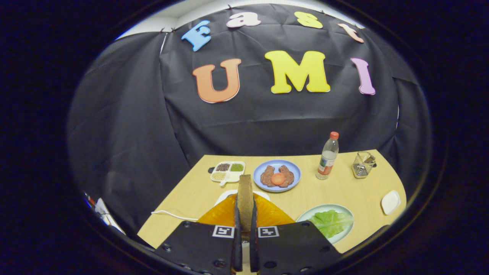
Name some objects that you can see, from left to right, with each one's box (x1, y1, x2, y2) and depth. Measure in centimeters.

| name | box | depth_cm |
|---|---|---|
| white divided tray | [210, 161, 245, 186] | 54.6 |
| blue plate | [253, 160, 301, 192] | 59.2 |
| brown meat patty | [261, 165, 275, 187] | 51.2 |
| yellow letter | [265, 51, 330, 94] | 51.8 |
| red tomato slice | [271, 173, 285, 186] | 47.4 |
| brown meat patty | [279, 165, 294, 188] | 48.8 |
| white round plate | [296, 204, 355, 244] | 28.7 |
| clear plastic bottle | [316, 131, 339, 180] | 38.5 |

